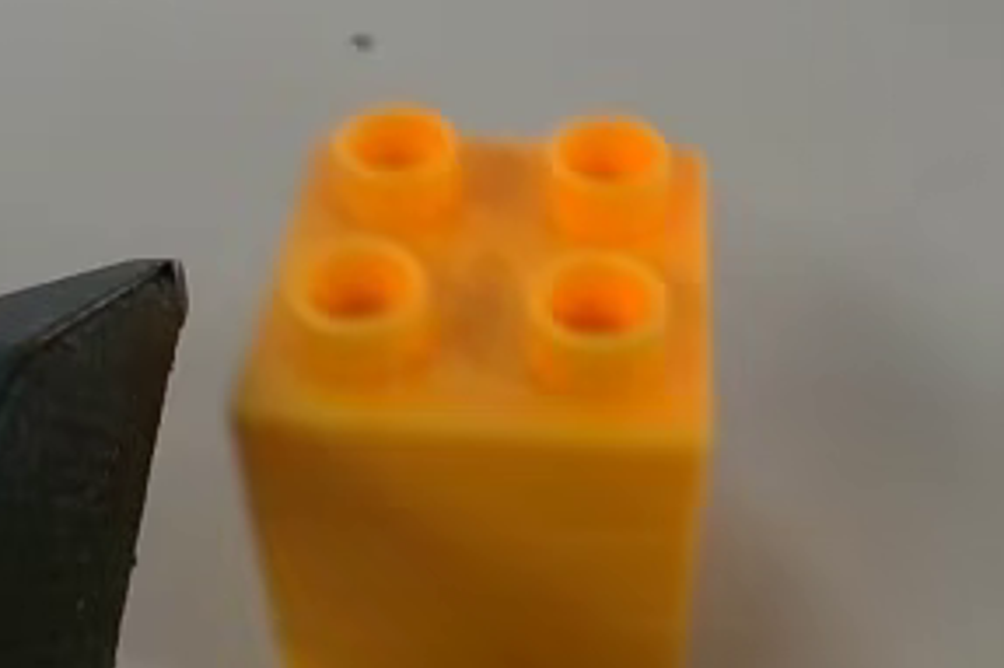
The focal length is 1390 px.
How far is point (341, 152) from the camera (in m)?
0.114
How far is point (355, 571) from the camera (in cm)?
10.8
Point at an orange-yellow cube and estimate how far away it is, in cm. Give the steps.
Location: (470, 400)
Edges: (235, 420), (710, 437)
Size in pixels = √((710 - 235)² + (437 - 420)²) = 475 px
Real size ≈ 3.4 cm
Distance = focal length × real size / size in pixels = 1390 × 3.4 / 475 = 9.9 cm
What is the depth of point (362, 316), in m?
0.105
